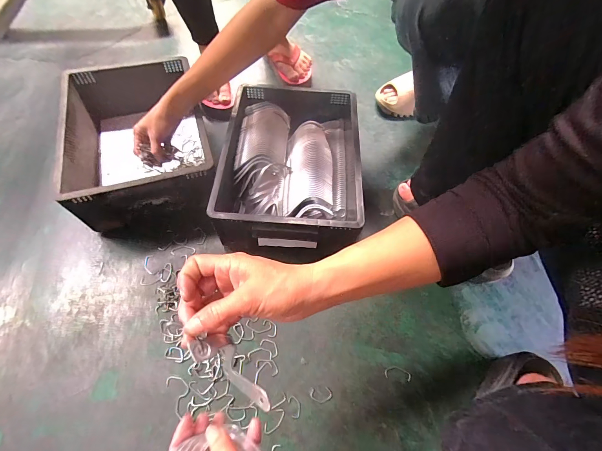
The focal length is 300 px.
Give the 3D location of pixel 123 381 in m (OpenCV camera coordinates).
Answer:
(-0.264, 0.233, 0.443)

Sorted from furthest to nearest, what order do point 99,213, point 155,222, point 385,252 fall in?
point 155,222 > point 99,213 > point 385,252

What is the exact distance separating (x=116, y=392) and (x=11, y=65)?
91.8cm

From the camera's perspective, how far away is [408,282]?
0.895 ft

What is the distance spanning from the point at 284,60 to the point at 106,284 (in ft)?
2.168

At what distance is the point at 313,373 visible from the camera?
17.91 inches

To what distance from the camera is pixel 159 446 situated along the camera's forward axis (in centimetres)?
40.4

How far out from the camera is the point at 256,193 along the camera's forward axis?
1.840ft

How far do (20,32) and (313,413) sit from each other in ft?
3.997

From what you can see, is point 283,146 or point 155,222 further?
point 283,146

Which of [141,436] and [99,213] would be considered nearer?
[141,436]

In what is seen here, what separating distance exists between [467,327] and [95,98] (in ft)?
2.841

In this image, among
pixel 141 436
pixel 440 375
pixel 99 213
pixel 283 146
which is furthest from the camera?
pixel 283 146

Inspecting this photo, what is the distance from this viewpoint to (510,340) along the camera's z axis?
0.495 meters

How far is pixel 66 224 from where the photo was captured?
0.565 metres

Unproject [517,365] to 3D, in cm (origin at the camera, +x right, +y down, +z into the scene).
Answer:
(32.1, 20.8, 44.2)

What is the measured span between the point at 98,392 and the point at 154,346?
91 mm

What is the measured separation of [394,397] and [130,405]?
384 mm

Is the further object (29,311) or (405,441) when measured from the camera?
(29,311)

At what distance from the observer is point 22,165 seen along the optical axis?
626 millimetres

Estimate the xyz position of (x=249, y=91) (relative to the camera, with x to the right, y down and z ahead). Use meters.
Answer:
(-0.108, -0.281, 0.624)

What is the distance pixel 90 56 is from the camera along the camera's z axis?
81.2 cm

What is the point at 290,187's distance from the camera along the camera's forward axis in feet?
1.812
